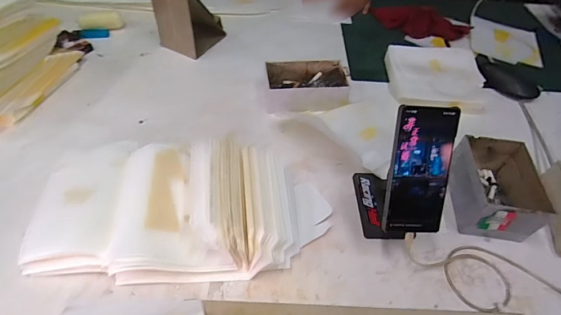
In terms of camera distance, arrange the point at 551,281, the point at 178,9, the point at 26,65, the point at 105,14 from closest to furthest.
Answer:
the point at 551,281, the point at 26,65, the point at 178,9, the point at 105,14

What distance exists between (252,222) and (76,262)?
0.230 meters

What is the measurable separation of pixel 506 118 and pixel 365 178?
43.1cm

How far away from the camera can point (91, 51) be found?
783 millimetres

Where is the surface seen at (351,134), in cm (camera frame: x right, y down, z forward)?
(13.3, -4.4, 62.7)

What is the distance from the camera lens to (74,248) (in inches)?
17.05

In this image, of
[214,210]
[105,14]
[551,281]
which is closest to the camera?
[214,210]

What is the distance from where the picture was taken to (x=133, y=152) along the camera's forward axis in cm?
54.2

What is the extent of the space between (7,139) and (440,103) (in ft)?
2.734

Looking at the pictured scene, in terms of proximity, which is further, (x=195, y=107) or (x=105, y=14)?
(x=105, y=14)

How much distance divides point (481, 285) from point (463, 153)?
20.0 cm

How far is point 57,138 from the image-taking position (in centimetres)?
60.1

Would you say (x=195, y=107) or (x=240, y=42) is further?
(x=240, y=42)

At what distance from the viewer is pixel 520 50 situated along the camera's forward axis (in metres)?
0.942

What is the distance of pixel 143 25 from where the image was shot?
870mm

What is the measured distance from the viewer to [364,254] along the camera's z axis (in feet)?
1.595

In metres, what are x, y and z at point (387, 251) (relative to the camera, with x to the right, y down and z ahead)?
(0.156, 0.138, 0.493)

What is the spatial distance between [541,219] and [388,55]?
49.4 centimetres

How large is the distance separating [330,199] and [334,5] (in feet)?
2.306

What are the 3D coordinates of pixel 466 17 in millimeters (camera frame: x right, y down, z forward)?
(574, -433, 1036)

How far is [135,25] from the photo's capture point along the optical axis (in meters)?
0.866

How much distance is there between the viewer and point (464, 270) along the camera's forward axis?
1.582 ft

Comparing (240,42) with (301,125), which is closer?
(301,125)
